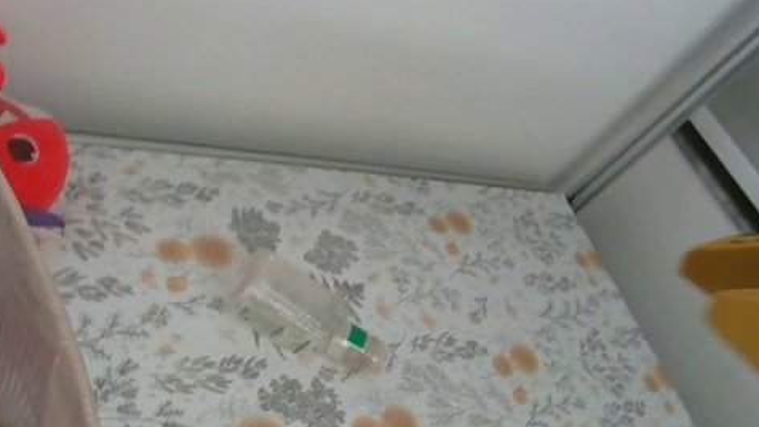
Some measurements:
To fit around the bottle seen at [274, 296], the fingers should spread 6.6 cm.
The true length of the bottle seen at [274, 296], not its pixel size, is 16.0 cm.
